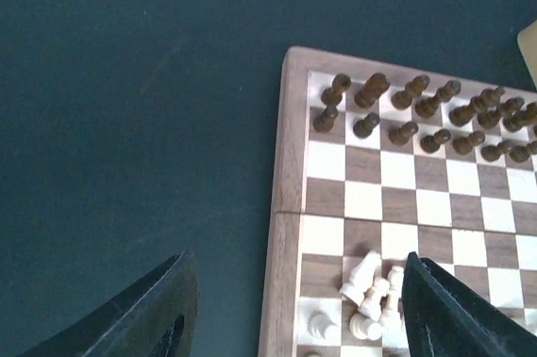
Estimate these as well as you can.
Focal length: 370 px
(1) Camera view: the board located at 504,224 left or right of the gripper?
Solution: right
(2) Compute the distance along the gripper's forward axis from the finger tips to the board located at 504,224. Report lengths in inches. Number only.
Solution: 7.2
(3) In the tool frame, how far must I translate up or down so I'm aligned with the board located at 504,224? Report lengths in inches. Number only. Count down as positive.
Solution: 4.7
